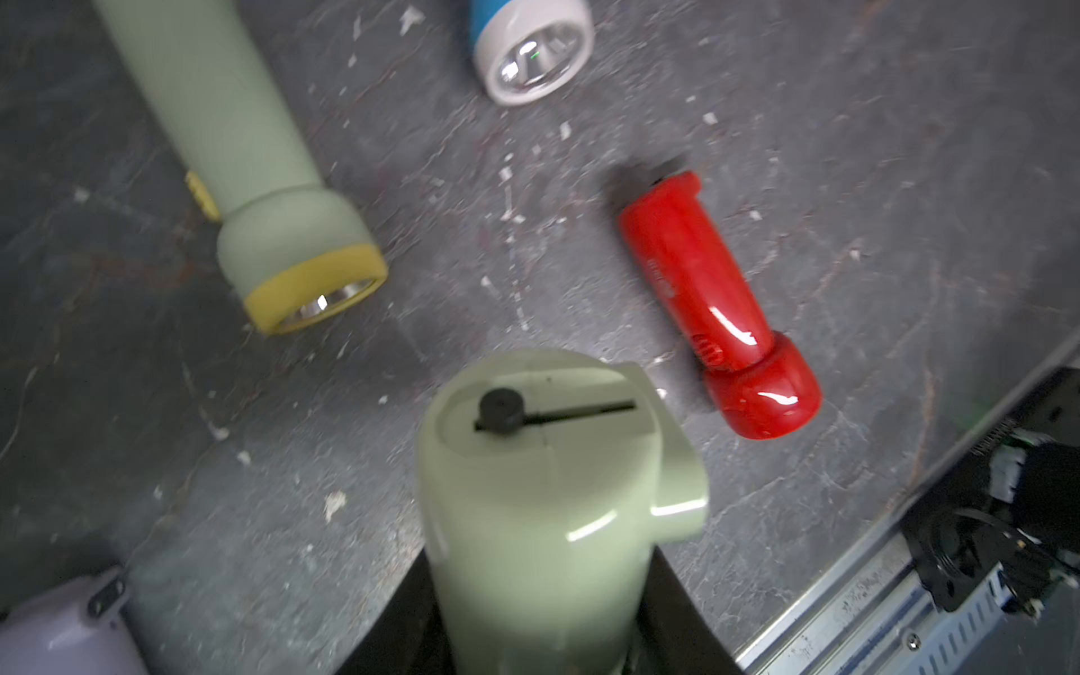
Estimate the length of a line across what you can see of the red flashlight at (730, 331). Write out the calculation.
Actual size ≈ 11.9 cm
Edge pixels: (649, 192), (789, 432)
Size in the image = √((789 - 649)² + (432 - 192)²) = 278 px
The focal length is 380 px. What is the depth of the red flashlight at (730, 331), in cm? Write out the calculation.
Depth = focal length · actual size / size in the image = 380 · 11.9 / 278 = 16.3 cm
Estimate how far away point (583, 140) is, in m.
0.186
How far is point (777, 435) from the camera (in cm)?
17.3
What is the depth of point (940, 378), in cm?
25.8
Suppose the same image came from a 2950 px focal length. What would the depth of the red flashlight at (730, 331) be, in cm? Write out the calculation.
Depth = focal length · actual size / size in the image = 2950 · 11.9 / 278 = 126.3 cm
